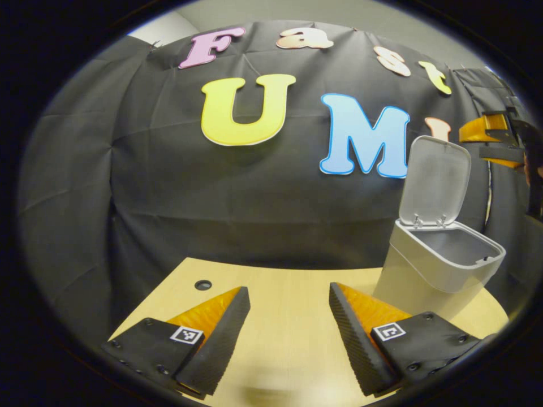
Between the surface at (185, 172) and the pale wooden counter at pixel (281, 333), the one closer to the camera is the pale wooden counter at pixel (281, 333).
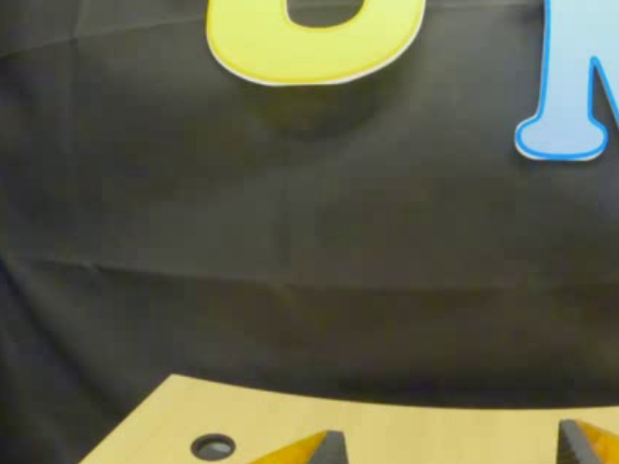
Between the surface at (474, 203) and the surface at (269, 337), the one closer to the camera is the surface at (474, 203).
